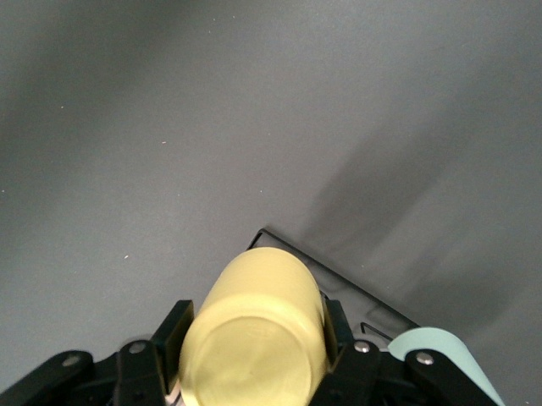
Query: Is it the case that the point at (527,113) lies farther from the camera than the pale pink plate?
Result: This image doesn't seem to have a pale pink plate in it.
